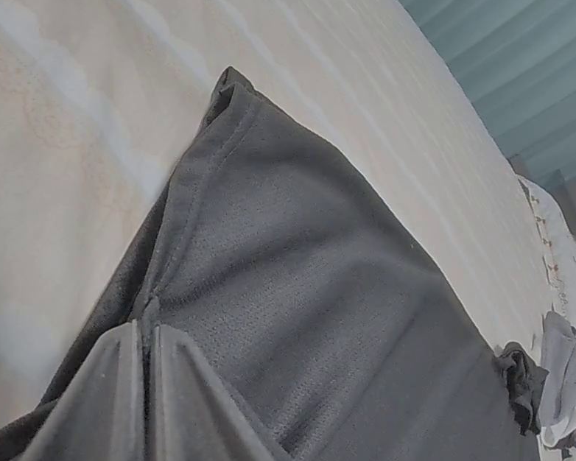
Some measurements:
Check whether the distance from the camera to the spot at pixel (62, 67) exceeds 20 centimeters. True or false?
false
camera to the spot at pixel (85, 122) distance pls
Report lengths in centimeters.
12
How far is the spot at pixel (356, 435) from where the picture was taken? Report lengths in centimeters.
18
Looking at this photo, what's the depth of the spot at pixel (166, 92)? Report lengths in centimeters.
16
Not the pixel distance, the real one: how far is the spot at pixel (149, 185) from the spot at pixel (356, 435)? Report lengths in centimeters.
15
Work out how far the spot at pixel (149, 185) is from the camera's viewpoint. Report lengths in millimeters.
137
